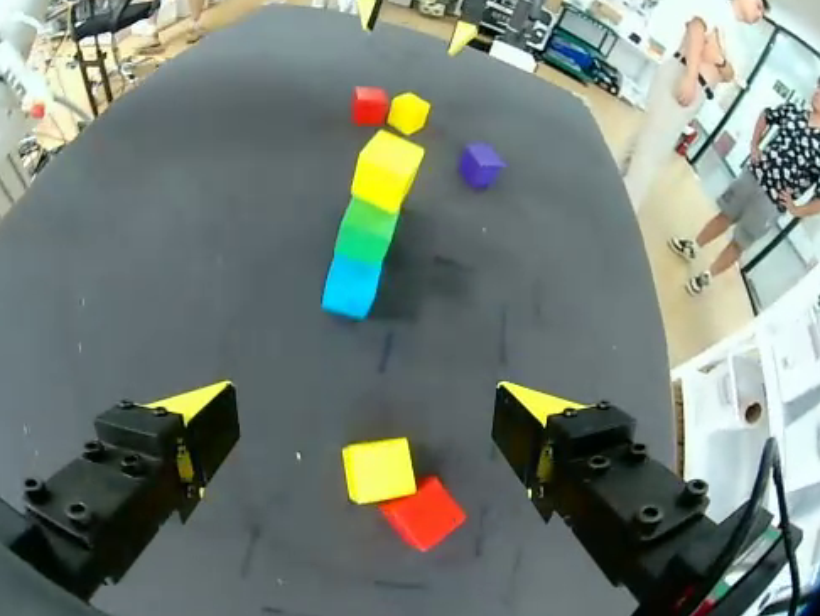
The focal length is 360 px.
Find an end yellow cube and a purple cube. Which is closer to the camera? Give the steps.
End yellow cube: pixel (410, 110), depth ≈ 34.5 cm
Purple cube: pixel (481, 164), depth ≈ 31.1 cm
Depths: 31.1 < 34.5
Closer to the camera: purple cube
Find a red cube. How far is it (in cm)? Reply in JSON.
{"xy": [426, 515], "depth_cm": 14.4}
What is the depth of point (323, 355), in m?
0.209
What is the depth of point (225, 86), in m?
0.355
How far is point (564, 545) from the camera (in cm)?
15.6
